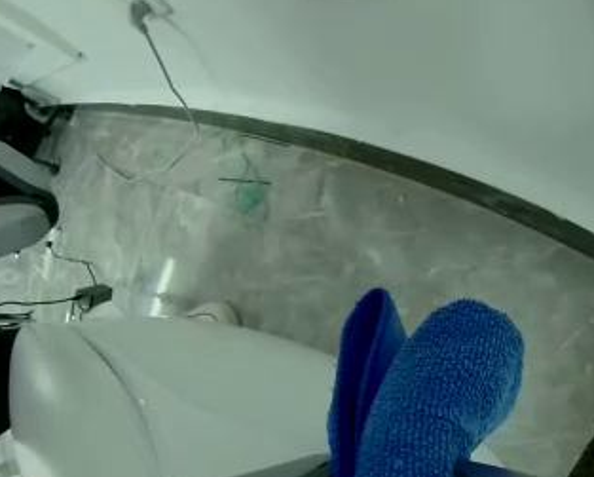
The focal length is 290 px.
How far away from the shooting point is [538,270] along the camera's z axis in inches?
14.52

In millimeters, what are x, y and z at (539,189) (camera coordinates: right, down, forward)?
(320, -89, 310)

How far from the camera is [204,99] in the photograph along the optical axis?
70.9 cm

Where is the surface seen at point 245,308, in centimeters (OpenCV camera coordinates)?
(-11.7, 15.0, 64.0)

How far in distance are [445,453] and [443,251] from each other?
0.463 m

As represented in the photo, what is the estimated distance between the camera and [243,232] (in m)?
0.693

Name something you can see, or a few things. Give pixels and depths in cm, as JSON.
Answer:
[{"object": "blue cloth", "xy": [414, 462], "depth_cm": 5.4}]

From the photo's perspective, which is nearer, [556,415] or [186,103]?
[556,415]

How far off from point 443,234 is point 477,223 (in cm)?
6.5

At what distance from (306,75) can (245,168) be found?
0.341m

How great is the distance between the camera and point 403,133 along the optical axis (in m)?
0.431

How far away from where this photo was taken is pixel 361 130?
0.478 meters

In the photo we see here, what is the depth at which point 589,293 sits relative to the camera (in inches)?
12.26

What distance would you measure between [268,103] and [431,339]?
23.57 inches

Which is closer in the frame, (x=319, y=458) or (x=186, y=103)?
(x=319, y=458)

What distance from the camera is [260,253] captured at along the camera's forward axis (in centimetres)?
65.4

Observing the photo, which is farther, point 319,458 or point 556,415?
point 556,415

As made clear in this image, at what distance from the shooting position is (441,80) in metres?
0.288
